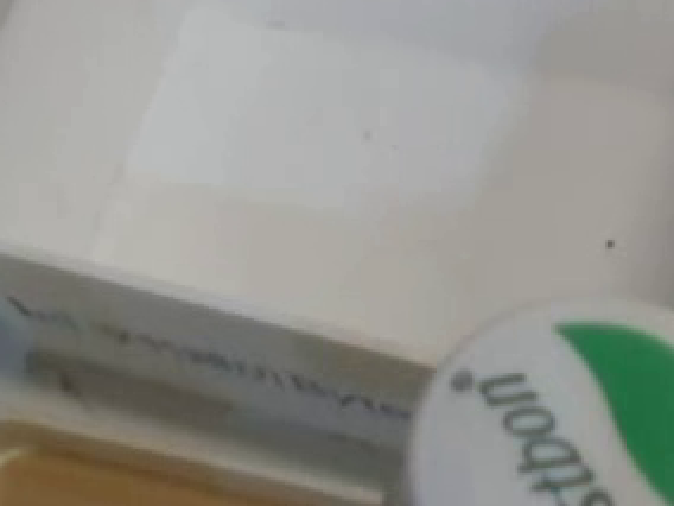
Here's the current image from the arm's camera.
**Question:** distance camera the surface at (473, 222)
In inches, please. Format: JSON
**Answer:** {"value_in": 15.4}

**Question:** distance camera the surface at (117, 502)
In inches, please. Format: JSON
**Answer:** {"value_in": 14.7}

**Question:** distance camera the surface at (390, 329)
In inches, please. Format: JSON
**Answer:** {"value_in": 15.1}

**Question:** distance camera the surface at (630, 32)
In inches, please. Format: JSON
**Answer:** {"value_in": 16.1}

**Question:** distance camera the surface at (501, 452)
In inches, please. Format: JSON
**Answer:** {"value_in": 5.3}

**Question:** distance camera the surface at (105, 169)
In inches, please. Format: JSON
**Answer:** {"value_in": 15.8}

